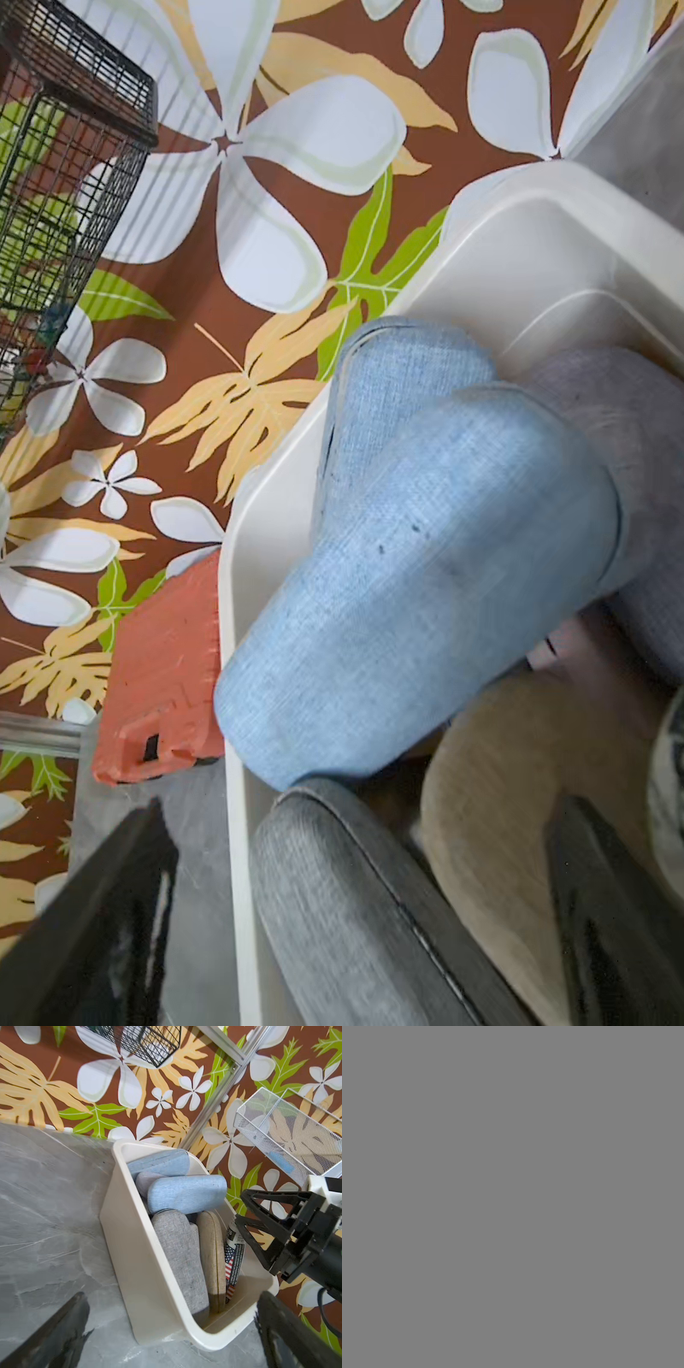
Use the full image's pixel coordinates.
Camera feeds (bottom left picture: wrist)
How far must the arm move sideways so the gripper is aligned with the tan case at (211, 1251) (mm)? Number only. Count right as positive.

62

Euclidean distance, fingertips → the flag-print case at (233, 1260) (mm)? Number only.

266

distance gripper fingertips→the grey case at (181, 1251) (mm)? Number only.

166

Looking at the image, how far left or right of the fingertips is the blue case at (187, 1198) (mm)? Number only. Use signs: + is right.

24

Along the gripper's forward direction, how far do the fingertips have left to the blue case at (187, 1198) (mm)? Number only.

206

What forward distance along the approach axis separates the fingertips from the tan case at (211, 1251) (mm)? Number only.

171

